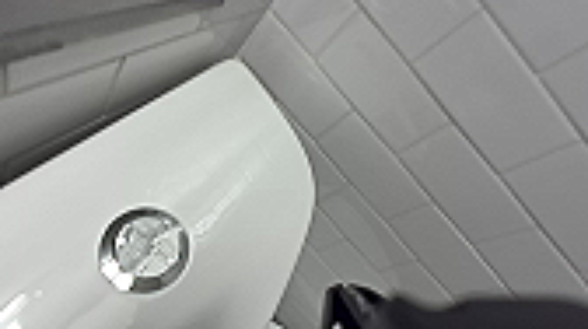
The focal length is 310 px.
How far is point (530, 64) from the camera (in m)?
0.289
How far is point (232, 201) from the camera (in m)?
0.293
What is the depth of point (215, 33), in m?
0.340
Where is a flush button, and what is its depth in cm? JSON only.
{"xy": [145, 246], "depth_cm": 23.0}
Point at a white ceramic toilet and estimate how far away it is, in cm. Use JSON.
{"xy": [155, 222], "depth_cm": 24.3}
